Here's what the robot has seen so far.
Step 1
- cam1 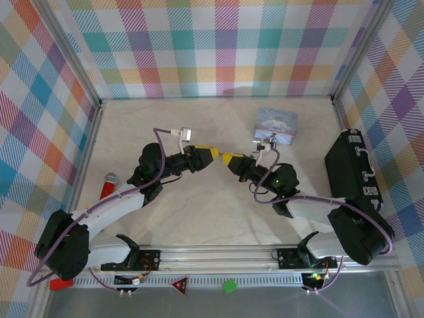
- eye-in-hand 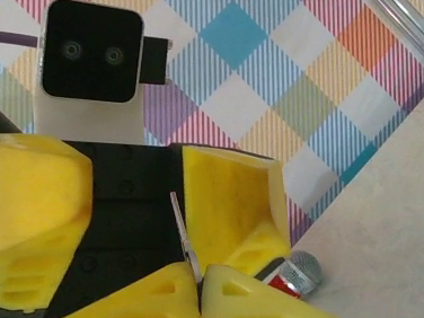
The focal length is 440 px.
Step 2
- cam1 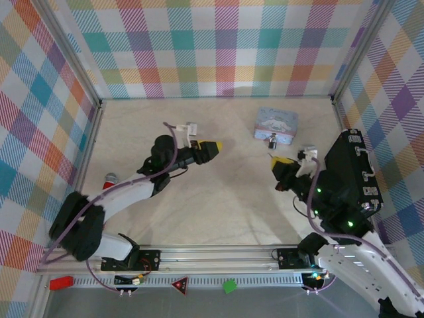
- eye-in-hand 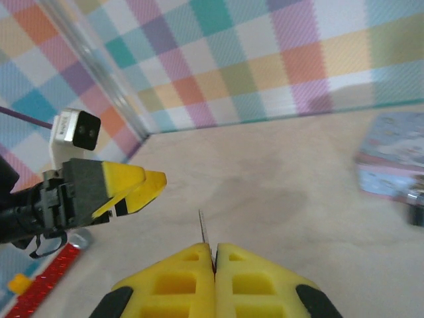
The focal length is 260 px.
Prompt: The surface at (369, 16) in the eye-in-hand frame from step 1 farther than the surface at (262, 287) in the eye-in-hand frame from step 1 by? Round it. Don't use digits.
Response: seventy-one centimetres

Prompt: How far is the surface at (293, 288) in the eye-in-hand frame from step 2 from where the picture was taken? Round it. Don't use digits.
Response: six centimetres

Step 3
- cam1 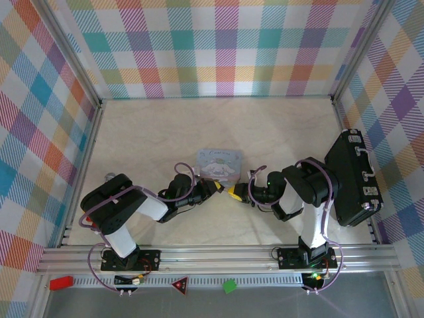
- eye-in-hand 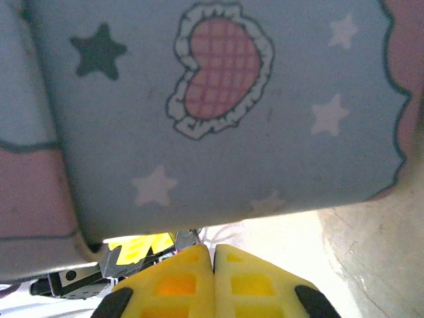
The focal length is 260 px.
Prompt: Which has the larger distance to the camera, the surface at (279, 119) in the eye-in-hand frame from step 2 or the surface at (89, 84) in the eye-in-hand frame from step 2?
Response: the surface at (89, 84) in the eye-in-hand frame from step 2

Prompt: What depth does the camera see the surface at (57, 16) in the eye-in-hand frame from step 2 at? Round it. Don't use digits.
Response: seventy-eight centimetres

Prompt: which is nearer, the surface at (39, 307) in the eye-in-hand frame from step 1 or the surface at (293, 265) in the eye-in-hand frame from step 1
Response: the surface at (39, 307) in the eye-in-hand frame from step 1

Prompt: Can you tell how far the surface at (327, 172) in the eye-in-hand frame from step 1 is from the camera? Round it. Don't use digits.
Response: seventy-eight centimetres

